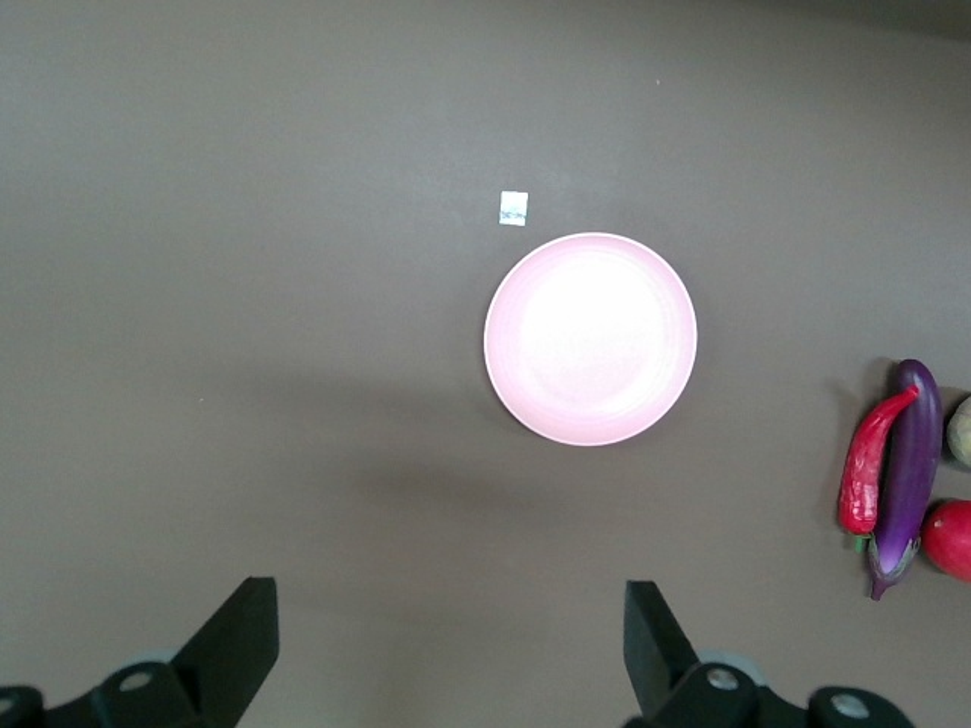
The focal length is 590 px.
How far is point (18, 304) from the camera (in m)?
0.549
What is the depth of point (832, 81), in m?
0.539
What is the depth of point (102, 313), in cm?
55.3
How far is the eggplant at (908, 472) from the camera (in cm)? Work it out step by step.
Actual span ≈ 22.1 cm
Edges: (892, 584), (925, 366)
Apparent span = √((925 - 892)² + (584 - 366)²) = 220 px
Distance from the camera = focal length · actual span / apparent span = 590 · 22.1 / 220 = 59.3 cm
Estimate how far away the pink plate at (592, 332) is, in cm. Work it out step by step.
Actual span ≈ 19.8 cm
Edges: (590, 234), (590, 445)
Apparent span = 445 - 234 = 211 px
Distance from the camera = focal length · actual span / apparent span = 590 · 19.8 / 211 = 55.4 cm
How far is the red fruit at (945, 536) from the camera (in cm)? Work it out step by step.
Actual span ≈ 6.8 cm
Edges: (945, 502), (945, 572)
Apparent span = 572 - 502 = 70 px
Distance from the camera = focal length · actual span / apparent span = 590 · 6.8 / 70 = 57.3 cm
